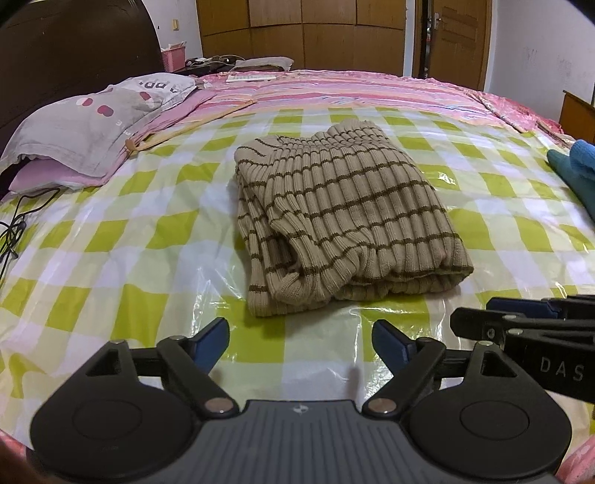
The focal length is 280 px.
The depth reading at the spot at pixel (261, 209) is 0.24 m.
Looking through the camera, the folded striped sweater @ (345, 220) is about 0.22 m away.
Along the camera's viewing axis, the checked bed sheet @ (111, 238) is 0.29 m out.
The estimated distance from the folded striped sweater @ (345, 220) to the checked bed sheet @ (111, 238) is 0.28 m.
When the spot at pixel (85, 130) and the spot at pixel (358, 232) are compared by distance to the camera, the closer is the spot at pixel (358, 232).
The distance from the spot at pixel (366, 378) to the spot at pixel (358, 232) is 0.11 m.
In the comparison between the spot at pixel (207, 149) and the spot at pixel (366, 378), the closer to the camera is the spot at pixel (366, 378).
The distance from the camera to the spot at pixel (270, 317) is 0.21 m.
